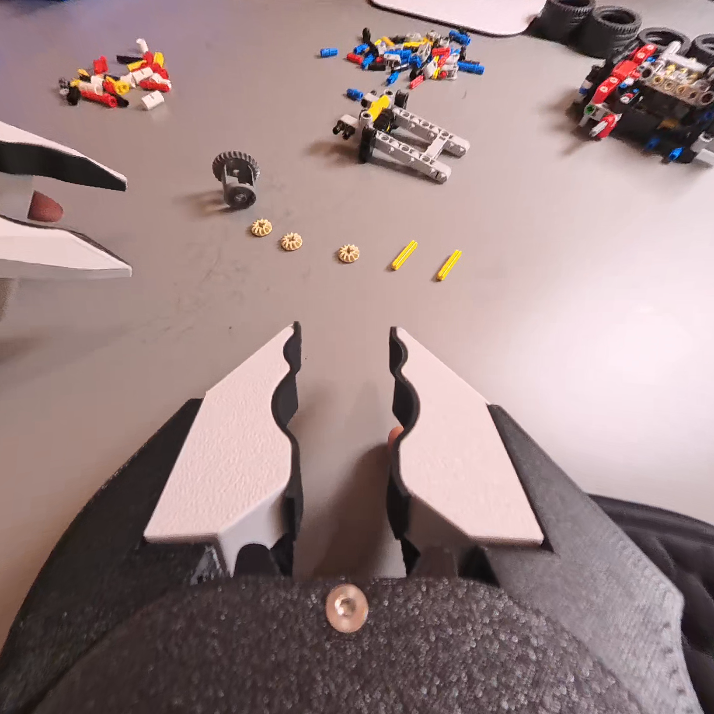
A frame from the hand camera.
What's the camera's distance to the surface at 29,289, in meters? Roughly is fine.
It's 0.20m away.
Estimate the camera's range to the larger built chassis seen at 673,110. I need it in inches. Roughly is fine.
It's roughly 10in from the lens.
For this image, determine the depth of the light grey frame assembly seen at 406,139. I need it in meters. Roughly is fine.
It's about 0.27m away.
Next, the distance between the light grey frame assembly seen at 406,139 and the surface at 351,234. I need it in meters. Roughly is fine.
~0.11m
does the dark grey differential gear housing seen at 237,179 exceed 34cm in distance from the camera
no
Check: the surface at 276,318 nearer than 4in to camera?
no
